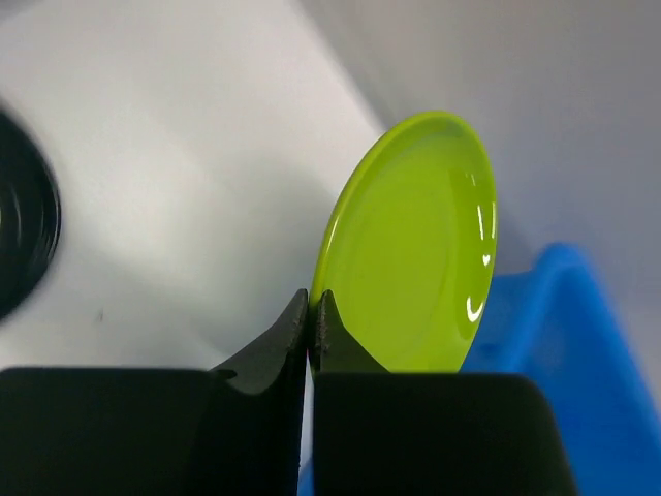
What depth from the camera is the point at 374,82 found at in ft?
1.281

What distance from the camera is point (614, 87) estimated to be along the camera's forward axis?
0.927ft

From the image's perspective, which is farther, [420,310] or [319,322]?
[420,310]

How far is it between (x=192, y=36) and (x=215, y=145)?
78 millimetres

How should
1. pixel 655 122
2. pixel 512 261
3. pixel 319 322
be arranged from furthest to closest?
1. pixel 512 261
2. pixel 655 122
3. pixel 319 322

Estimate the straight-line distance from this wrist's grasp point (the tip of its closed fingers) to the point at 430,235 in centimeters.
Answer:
8.9

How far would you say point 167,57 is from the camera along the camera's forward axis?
0.276 metres

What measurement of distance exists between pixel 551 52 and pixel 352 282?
24.3cm

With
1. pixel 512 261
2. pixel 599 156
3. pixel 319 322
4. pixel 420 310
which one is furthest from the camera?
pixel 512 261

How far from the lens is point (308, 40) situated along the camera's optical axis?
346 millimetres

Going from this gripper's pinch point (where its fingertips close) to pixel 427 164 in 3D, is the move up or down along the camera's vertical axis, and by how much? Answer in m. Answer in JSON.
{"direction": "up", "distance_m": 0.059}

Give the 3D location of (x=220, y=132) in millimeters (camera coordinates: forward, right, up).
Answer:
(296, -80, 87)

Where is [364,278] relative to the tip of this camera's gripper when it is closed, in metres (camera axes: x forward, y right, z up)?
(0.032, 0.021, 0.005)

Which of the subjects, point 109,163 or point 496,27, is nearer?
point 109,163

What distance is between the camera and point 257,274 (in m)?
0.310

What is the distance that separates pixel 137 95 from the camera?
0.263 meters

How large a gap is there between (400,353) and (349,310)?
0.163 feet

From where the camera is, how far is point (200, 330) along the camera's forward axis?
0.927 feet

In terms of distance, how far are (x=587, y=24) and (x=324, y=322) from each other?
285 mm

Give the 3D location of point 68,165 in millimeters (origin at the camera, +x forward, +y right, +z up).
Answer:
(239, -156, 51)

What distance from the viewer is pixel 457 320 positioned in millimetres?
235

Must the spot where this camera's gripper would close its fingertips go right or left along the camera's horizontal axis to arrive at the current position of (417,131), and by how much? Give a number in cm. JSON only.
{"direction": "right", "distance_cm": 4.4}

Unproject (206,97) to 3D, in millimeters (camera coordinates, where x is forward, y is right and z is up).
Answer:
(291, -90, 111)

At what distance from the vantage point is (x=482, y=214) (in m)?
0.229

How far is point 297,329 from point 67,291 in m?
0.197

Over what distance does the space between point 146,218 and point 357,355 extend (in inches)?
8.71

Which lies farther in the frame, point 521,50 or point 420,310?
point 521,50
